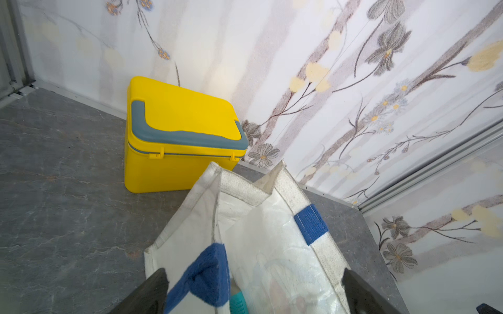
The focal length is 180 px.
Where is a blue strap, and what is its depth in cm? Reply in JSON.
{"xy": [310, 221], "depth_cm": 24.2}
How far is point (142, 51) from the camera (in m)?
0.37
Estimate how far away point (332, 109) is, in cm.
51.8
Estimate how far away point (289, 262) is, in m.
0.25
